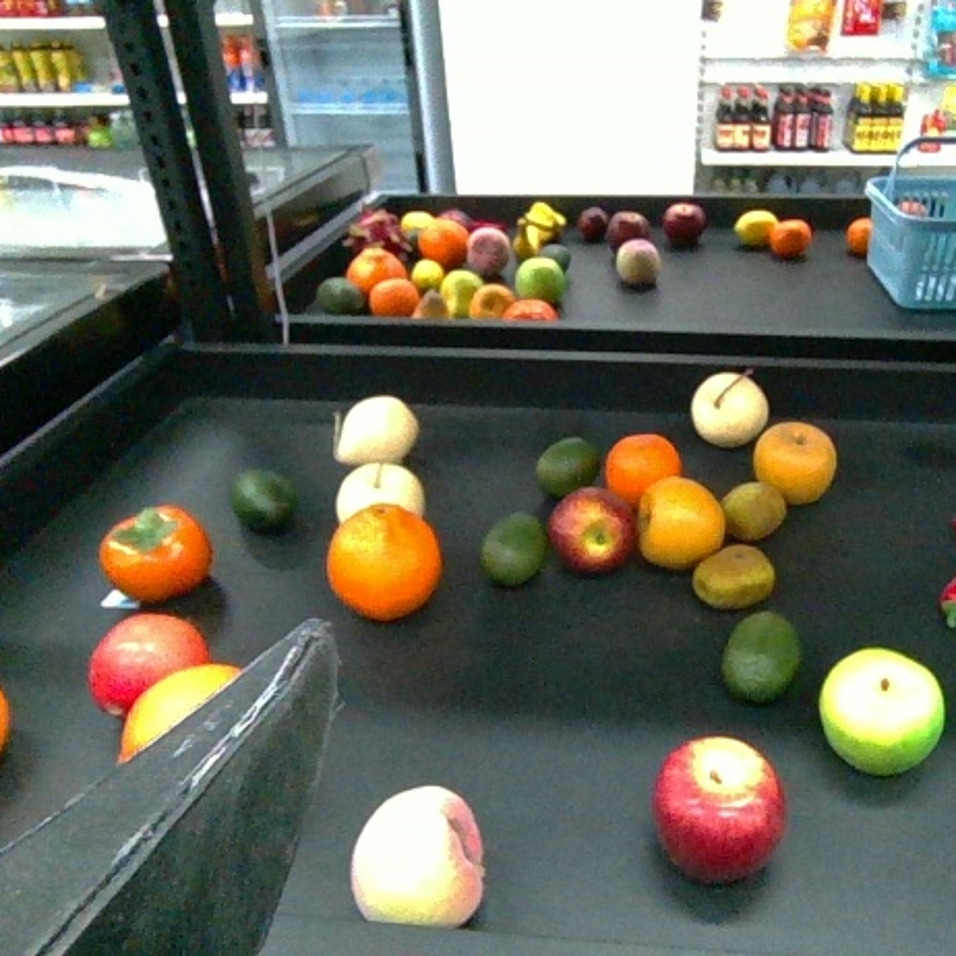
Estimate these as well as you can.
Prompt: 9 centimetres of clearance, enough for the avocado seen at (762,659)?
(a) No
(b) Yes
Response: b

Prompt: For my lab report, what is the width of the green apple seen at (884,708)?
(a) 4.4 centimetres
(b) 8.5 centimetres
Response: b

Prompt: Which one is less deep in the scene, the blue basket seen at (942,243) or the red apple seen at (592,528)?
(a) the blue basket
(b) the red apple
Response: b

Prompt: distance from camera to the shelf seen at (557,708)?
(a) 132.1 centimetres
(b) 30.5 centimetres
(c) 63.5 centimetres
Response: c

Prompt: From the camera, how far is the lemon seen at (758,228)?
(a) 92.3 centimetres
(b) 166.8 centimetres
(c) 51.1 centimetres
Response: b

